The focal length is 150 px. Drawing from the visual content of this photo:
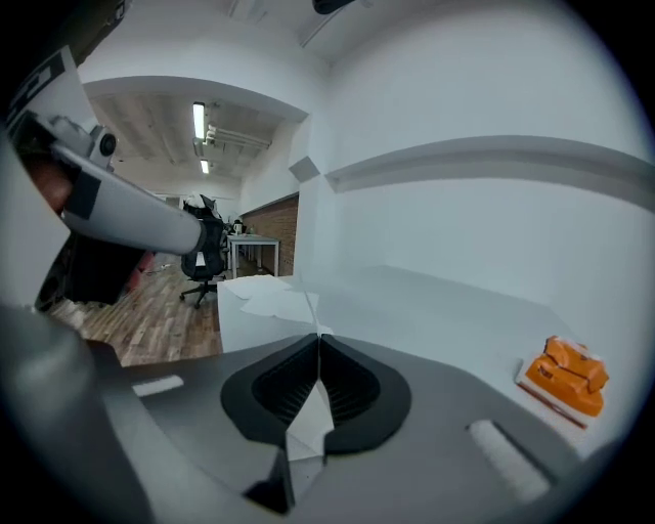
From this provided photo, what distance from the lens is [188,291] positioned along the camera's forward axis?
155.6 centimetres

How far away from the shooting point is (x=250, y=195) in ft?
13.493

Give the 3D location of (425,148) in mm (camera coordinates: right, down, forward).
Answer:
(547, -605, 659)

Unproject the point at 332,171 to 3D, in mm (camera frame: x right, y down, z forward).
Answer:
(53, -743, 1216)

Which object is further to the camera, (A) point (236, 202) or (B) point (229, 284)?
(A) point (236, 202)

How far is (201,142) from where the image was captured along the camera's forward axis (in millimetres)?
2388

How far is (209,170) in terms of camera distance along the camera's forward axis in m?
4.289

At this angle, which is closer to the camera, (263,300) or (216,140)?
(263,300)

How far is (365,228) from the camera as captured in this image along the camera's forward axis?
1.160 m

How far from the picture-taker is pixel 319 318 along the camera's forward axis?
33.7 centimetres

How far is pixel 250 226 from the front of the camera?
4693 millimetres

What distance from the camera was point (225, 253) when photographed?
181.9 centimetres

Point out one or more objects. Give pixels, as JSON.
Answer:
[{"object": "tissue", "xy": [308, 421]}]

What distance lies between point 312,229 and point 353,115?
1.056 meters

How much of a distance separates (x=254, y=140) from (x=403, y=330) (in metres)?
3.856

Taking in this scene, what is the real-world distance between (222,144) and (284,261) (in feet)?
10.589

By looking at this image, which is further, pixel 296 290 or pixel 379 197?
pixel 379 197

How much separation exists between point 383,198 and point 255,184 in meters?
3.787
